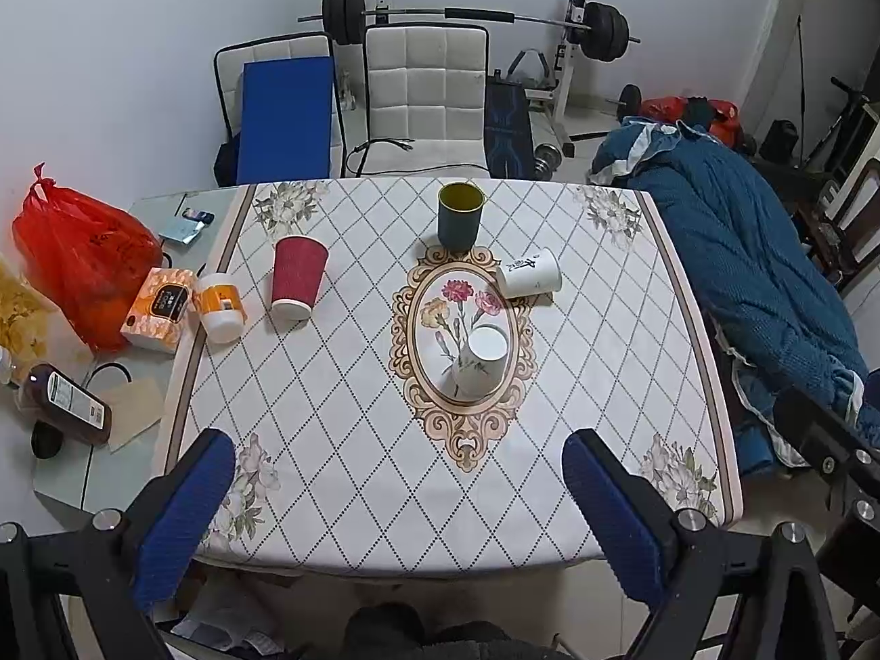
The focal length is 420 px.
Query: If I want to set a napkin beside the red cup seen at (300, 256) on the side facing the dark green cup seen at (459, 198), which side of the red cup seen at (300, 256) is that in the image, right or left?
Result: Right
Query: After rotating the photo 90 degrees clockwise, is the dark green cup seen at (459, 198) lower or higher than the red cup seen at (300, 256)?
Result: Lower
